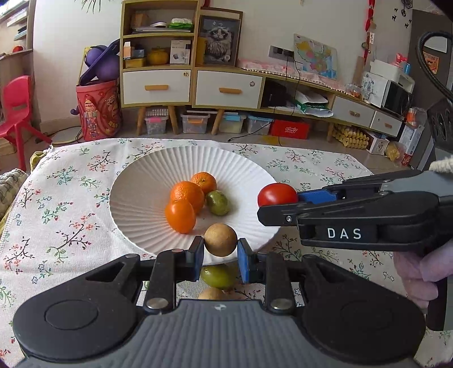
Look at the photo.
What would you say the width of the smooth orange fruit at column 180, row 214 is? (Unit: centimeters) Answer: About 3.1 cm.
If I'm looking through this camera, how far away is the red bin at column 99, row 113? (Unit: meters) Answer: About 0.971 m.
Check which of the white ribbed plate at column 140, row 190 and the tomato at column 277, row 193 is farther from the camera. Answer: The white ribbed plate.
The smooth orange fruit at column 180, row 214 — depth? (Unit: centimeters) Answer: About 21.7 cm.
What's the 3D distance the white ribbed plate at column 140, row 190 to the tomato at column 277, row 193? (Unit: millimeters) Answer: About 170 mm.
